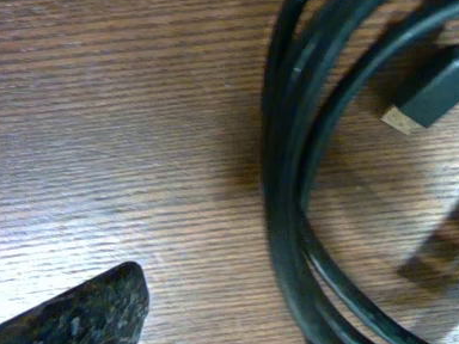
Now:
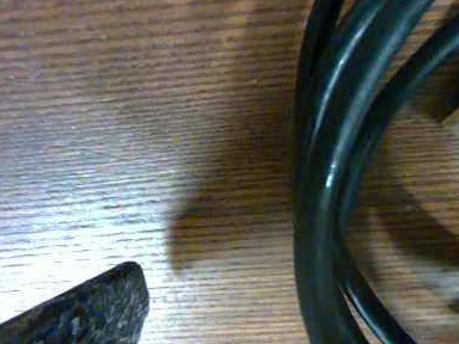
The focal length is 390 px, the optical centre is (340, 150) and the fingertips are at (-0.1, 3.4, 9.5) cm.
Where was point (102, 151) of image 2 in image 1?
[95, 149]
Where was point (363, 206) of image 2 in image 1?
[322, 188]
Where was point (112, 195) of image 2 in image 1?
[103, 188]
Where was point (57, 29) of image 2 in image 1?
[56, 45]
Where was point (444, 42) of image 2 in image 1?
[378, 53]
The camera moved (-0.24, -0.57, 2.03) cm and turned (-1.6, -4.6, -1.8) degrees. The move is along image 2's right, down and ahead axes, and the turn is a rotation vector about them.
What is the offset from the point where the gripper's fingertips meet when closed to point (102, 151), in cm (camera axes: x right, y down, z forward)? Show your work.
Match in image 1: (95, 149)
Lens distortion: small
With the camera's turn undone = (95, 149) rotated by (1.6, 4.6, 1.8) degrees = (137, 132)
Parallax in x = 137 - 102 = 35 px
Pixels from centre = 137 - 340 = -203 px
Depth = (focal length * move right - pixels from centre * move ahead) / parallax = (390 * (-0.24) - (-203) * 2.03) / 35 = (-93.6 - (-412.09)) / 35 = 318.49 / 35 = 9.1 cm
Right of the camera = (x - centre x) * depth / focal length = (102 - 340) * 9.1 / 390 = -5.6 cm
Down from the camera = (y - centre y) * depth / focal length = (151 - 150) * 9.1 / 390 = 0.0 cm
Offset = (right, down, depth) - fingertips = (-5.6, 0.0, 9.1) - (-0.1, 3.4, 9.5) = (-5.5, -3.4, -0.4) cm
Is that point where the fingertips would close? no
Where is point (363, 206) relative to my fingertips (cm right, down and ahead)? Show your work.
Match in image 1: (322, 188)
Lens distortion: small
With the camera's turn undone = (322, 188) rotated by (1.6, 4.6, 1.8) degrees = (352, 177)
Parallax in y = 177 - 206 = -29 px
Pixels from centre = 177 - 150 = 27 px
Depth = (focal length * move down - pixels from centre * move ahead) / parallax = (390 * (-0.57) - 27 * 2.03) / (-29) = (-222.3 - 54.81) / (-29) = -277.11 / (-29) = 9.6 cm
Right of the camera = (x - centre x) * depth / focal length = (363 - 340) * 9.6 / 390 = 0.6 cm
Down from the camera = (y - centre y) * depth / focal length = (206 - 150) * 9.6 / 390 = 1.4 cm
Offset = (right, down, depth) - fingertips = (0.6, 1.4, 9.6) - (-0.1, 3.4, 9.5) = (0.7, -2.0, 0.1) cm
Is that point where the fingertips would close? maybe
